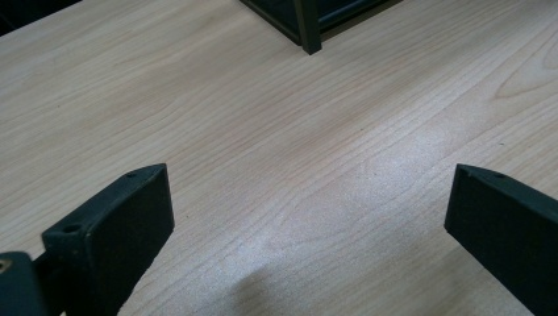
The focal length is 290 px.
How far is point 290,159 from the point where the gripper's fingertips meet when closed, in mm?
41

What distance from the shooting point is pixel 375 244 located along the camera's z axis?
11.7cm

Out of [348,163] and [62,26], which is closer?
[348,163]

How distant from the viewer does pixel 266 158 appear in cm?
15.8

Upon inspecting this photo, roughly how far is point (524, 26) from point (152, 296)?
25.7 centimetres

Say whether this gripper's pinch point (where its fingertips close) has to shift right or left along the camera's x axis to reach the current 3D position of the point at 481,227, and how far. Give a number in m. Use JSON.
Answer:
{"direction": "right", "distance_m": 0.043}

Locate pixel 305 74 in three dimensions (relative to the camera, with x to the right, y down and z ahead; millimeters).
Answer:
(19, -57, 194)

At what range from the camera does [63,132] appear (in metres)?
0.223

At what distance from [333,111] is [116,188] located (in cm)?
12.4

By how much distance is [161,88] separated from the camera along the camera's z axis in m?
0.228

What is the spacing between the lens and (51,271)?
0.195 feet

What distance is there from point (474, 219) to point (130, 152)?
189 mm

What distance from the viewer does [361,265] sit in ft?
0.373

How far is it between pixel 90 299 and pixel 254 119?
0.436 feet

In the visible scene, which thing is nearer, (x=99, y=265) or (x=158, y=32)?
(x=99, y=265)

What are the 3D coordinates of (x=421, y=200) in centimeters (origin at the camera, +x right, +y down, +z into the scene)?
(6.2, 1.8, 12.4)

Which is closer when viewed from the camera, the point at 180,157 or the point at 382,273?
the point at 382,273

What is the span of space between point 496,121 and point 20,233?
0.876 feet

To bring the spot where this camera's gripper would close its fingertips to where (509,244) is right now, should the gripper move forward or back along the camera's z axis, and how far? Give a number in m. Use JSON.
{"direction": "back", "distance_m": 0.047}

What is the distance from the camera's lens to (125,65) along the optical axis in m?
0.268

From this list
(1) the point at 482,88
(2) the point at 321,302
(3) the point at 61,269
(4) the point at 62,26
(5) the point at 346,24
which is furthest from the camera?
(4) the point at 62,26

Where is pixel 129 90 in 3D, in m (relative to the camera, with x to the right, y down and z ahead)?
(-0.125, -0.057, 0.238)

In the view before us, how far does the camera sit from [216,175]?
15.9 centimetres

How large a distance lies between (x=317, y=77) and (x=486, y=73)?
0.315ft

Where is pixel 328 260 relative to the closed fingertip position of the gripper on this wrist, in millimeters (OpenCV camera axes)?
(11, 34, 4)

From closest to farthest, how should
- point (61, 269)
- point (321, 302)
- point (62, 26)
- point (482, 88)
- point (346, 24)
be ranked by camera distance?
point (61, 269), point (321, 302), point (482, 88), point (346, 24), point (62, 26)

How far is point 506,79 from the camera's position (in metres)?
0.153
